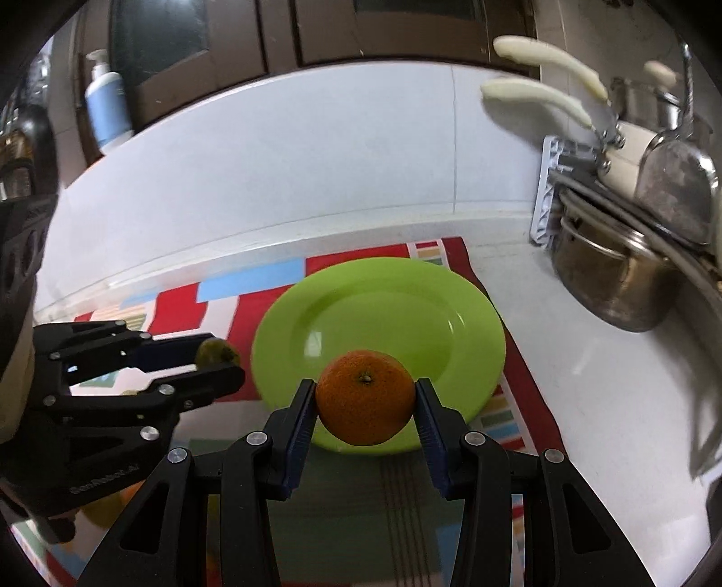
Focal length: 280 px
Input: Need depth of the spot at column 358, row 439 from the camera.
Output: ~3.9 in
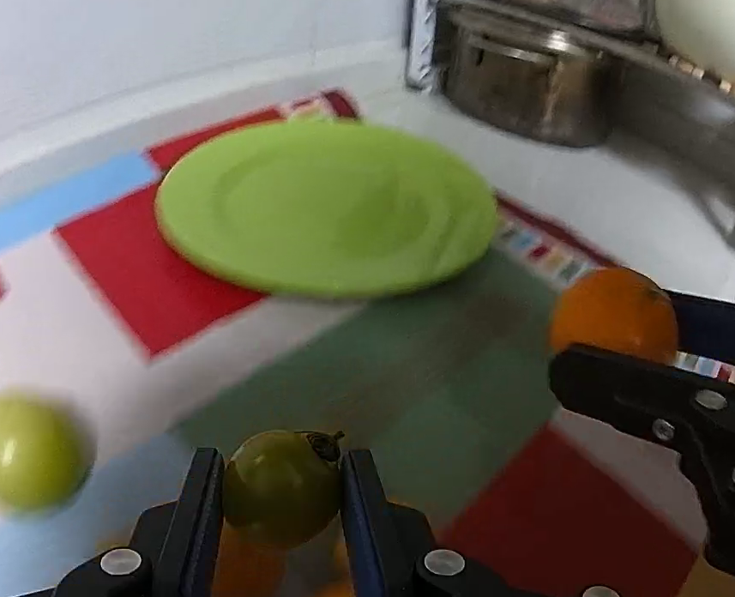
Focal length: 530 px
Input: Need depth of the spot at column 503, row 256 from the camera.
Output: ~13.0 in
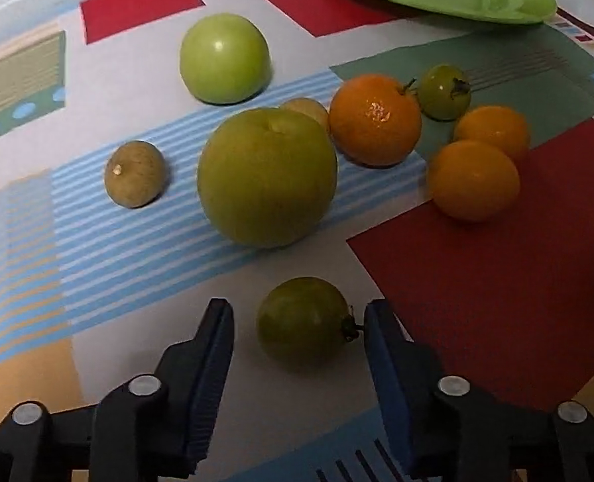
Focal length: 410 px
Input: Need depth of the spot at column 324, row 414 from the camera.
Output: ~4.7 in
